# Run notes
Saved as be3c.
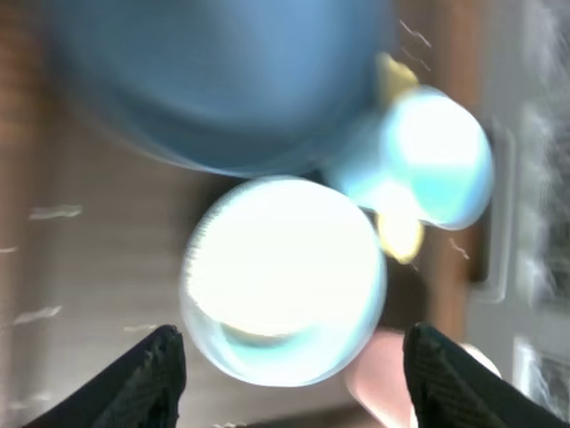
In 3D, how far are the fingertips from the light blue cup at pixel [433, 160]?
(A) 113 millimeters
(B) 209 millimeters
B
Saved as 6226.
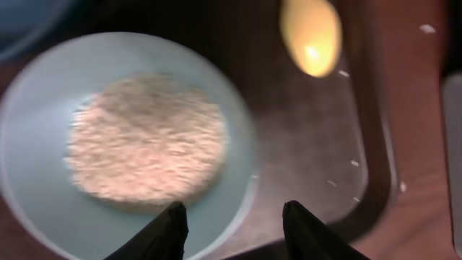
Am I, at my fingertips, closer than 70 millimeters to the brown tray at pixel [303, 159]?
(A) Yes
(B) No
B
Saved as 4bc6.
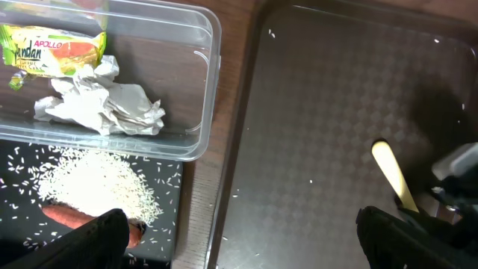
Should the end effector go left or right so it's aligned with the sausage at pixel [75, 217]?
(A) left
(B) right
A
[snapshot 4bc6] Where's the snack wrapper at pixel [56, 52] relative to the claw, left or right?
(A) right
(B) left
B
